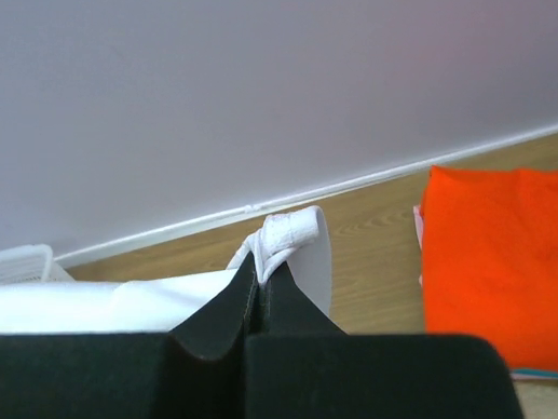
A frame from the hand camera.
<question>Estimate depth: the spot at pixel (533, 41).</question>
<answer>17.0 inches</answer>
<question>How far is the spot at pixel (488, 311) beyond the spot at pixel (165, 355) as seen from the camera?</question>
<answer>14.3 inches</answer>
<question>What depth would a depth sensor at the camera report for the spot at pixel (463, 315)?</question>
<answer>16.1 inches</answer>
<question>What's the z-distance of the spot at pixel (344, 12) from the camera?</question>
<answer>15.5 inches</answer>
<question>What's the depth of the spot at pixel (268, 84) in this frame?</question>
<answer>18.5 inches</answer>
<question>The spot at pixel (262, 113) to the spot at pixel (533, 41), how far?</question>
<answer>11.9 inches</answer>
<question>Compute the depth of the spot at pixel (262, 113) in camera coordinates.</question>
<answer>20.2 inches</answer>
